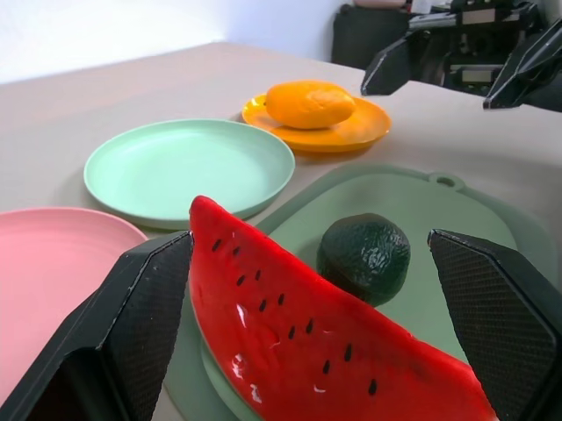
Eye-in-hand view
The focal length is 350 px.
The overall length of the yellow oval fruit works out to 4.3 in.
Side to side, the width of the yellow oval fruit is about 2.3 in.
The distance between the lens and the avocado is 7.7 in.
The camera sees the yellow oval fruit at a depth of 16.3 in.
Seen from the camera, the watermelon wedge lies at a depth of 5.5 in.
